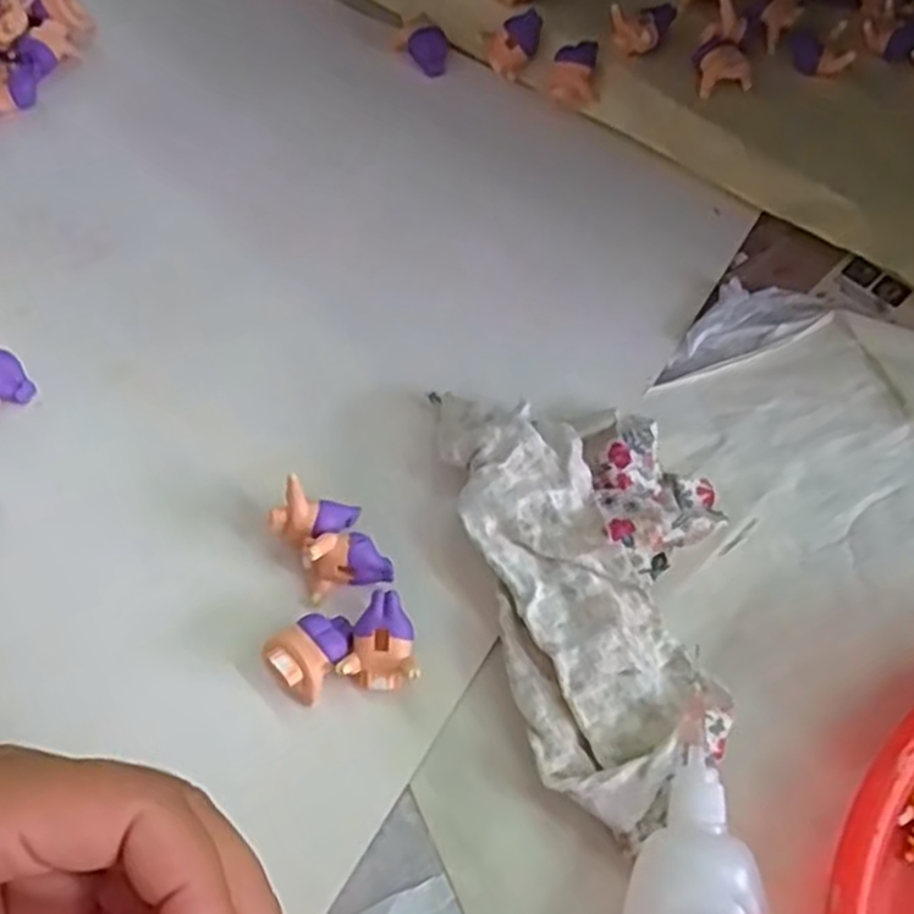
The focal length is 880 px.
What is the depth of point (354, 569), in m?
0.295
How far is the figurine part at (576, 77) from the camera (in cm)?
41.2
